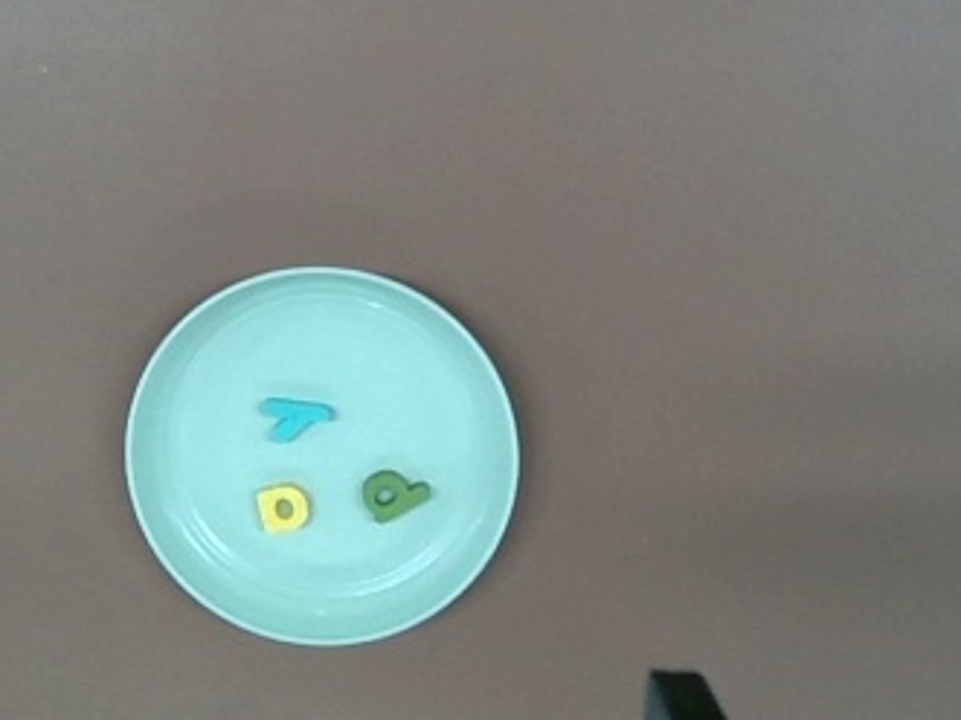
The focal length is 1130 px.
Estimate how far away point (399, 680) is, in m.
0.610
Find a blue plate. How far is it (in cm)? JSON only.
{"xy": [323, 442], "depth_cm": 58.6}
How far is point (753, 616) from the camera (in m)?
0.594
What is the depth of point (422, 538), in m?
0.589
